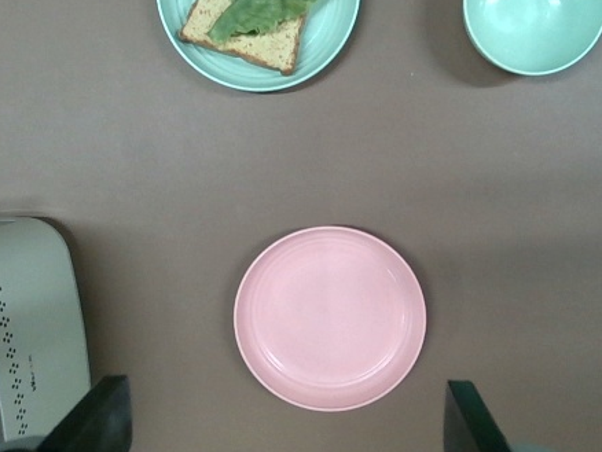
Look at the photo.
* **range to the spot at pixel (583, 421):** 23 in
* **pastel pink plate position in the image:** (329, 316)
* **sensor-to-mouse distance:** not in this picture
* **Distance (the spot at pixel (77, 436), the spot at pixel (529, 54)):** 21 in
